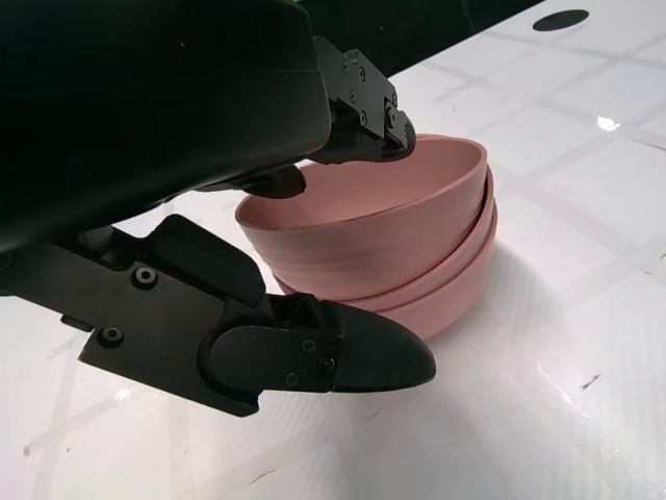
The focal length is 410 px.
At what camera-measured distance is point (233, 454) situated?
21.0 centimetres

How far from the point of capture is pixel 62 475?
23.7 centimetres

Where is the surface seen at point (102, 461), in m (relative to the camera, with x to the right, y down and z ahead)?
(-0.136, 0.122, 0.234)

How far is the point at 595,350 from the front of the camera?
188 millimetres

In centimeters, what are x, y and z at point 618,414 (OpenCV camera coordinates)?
(11.4, 6.7, 16.6)

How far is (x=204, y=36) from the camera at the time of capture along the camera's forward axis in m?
0.062

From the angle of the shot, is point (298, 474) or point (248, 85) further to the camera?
point (298, 474)

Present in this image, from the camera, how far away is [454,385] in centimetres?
19.8

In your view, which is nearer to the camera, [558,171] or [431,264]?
[431,264]

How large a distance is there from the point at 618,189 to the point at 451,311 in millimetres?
160

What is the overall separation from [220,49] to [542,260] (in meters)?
0.222

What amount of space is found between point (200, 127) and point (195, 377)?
0.053 metres

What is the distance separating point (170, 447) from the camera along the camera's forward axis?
0.226 metres

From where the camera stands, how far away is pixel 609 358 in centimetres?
18.3

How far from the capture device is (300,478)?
0.624 ft

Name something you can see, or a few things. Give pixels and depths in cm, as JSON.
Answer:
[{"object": "top bowl", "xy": [395, 223], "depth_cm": 14.5}]

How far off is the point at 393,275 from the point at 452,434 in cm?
8.3

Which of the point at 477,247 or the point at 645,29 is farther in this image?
the point at 645,29
